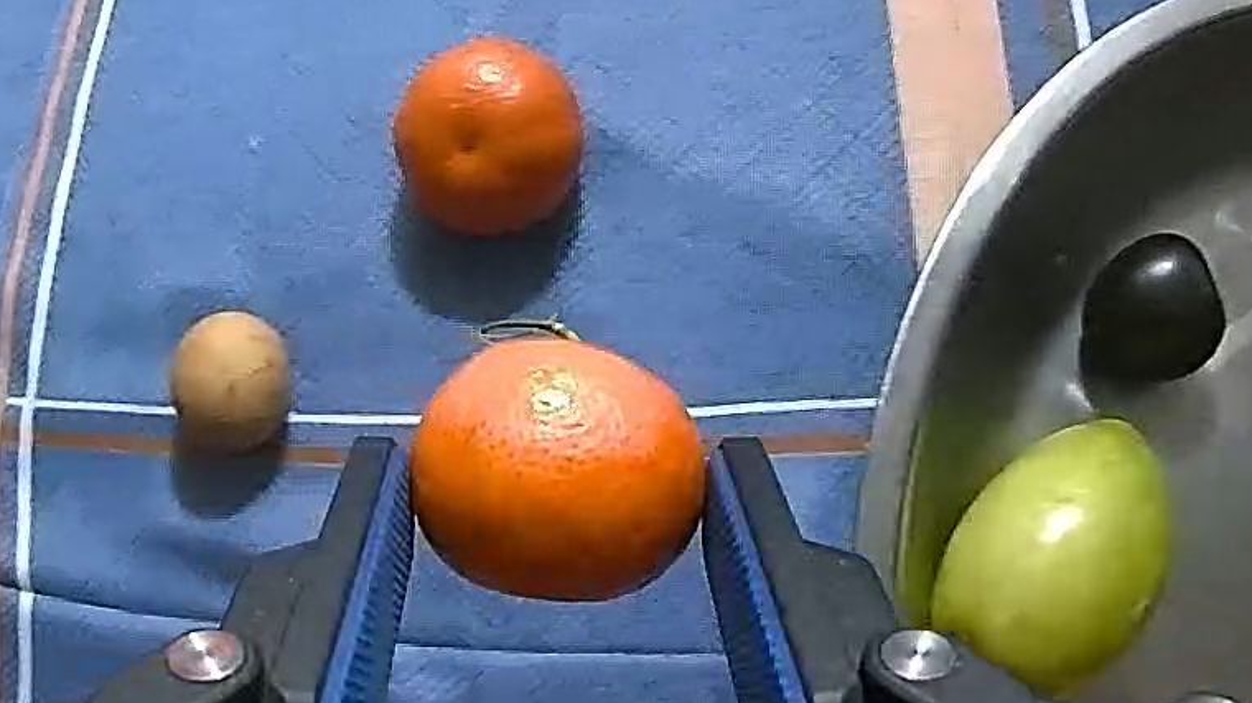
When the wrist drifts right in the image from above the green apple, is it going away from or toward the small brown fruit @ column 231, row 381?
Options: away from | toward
away from
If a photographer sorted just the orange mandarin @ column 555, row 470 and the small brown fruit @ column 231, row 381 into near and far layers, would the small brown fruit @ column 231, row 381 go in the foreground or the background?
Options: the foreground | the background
the background
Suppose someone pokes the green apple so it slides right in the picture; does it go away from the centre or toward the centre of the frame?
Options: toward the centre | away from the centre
away from the centre
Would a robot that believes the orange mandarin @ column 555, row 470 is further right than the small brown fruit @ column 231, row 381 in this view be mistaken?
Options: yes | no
no
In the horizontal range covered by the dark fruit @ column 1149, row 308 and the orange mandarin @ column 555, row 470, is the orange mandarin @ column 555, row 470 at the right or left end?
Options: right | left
left
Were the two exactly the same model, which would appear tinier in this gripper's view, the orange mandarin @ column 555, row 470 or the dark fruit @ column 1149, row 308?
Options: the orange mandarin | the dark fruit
the dark fruit
